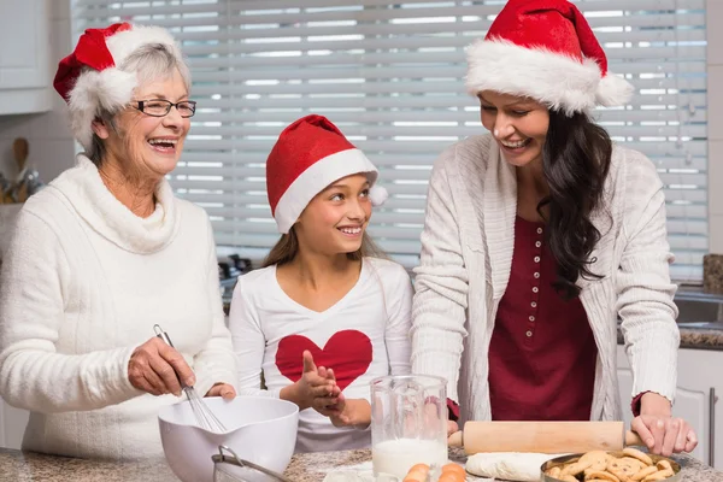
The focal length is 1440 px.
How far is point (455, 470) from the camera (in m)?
2.096
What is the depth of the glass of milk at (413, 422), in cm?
220.4
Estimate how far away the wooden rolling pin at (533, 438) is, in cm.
229.5
